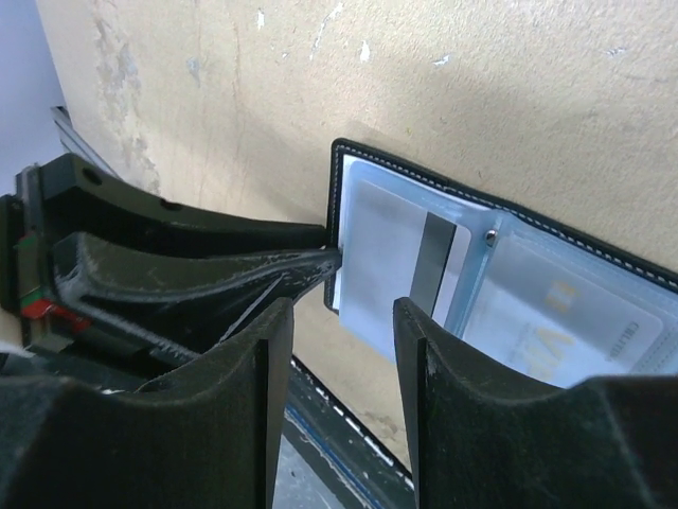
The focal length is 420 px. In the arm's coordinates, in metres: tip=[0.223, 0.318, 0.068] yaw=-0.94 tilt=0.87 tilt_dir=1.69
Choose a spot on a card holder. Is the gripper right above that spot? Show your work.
Card holder: at (561, 306)
Going straight down, the gripper lands at: (415, 263)
Offset right in the image ≈ 0.058 m
Offset up in the image ≈ 0.005 m (measured in the arm's xy plane; from this camera angle, the point appears below the landing spot)
Image right, in the arm's axes = (cos(yaw), sin(yaw)) = (cos(-0.94), sin(-0.94)) = (0.590, -0.808)
Image up, in the arm's axes = (-sin(yaw), cos(yaw)) = (0.808, 0.590)
Move = offset right × image right + offset up × image up = 0.058 × (0.590, -0.808) + 0.005 × (0.808, 0.590) = (0.038, -0.044) m
Goal = tip + move = (0.223, 0.318) + (0.038, -0.044) = (0.261, 0.274) m
Distance to move = √(0.038² + (-0.044)²) = 0.058 m
Lined up (within 0.02 m)? 0.058 ≥ 0.02, so no
